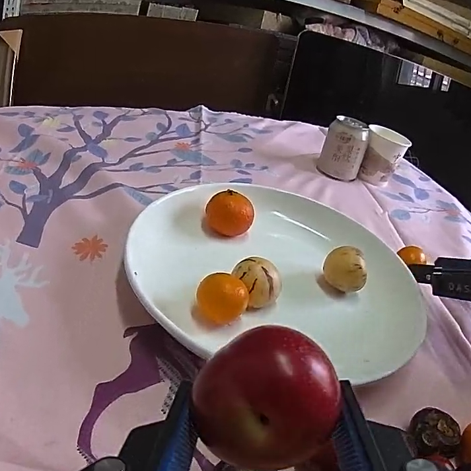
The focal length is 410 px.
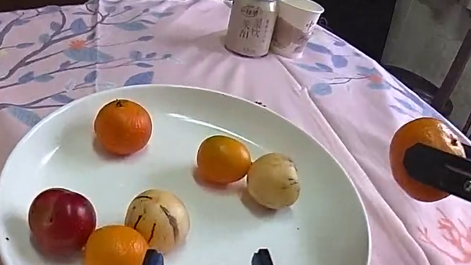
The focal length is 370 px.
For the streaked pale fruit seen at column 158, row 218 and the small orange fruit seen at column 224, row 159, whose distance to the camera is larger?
The small orange fruit.

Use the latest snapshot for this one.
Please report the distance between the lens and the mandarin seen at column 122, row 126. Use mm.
275 millimetres.

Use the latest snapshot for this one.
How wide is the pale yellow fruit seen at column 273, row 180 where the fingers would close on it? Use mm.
39 millimetres.

